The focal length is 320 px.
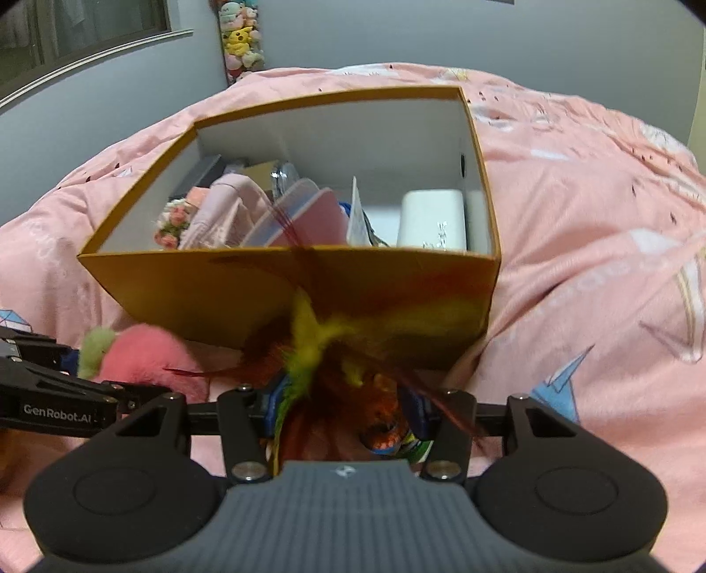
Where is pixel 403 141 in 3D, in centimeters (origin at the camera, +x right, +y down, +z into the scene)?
(5.6, -15.6, 30.2)

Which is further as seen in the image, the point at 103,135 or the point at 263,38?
the point at 263,38

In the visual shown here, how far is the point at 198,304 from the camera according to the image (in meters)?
0.206

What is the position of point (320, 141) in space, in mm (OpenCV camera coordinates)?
(-29, -164, 321)

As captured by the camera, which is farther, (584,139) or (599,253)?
(584,139)

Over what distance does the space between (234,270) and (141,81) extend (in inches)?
72.06

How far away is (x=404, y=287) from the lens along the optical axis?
15.1 cm

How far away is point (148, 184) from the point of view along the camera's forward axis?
268mm

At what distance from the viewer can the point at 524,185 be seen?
25.7 cm

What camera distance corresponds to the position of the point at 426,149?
30.2 cm

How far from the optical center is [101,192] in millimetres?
278

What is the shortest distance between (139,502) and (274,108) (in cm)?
34.3

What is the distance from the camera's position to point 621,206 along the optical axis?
0.697 ft

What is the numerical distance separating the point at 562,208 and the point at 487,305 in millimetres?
146

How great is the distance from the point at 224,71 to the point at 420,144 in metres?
2.243

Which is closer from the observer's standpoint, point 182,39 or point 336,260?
point 336,260

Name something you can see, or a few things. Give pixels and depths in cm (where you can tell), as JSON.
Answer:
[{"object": "pink duvet", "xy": [595, 211], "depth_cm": 20.6}, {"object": "white case", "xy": [435, 217], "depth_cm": 26.3}, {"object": "feather toy", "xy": [326, 352]}]

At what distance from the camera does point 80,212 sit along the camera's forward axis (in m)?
0.263
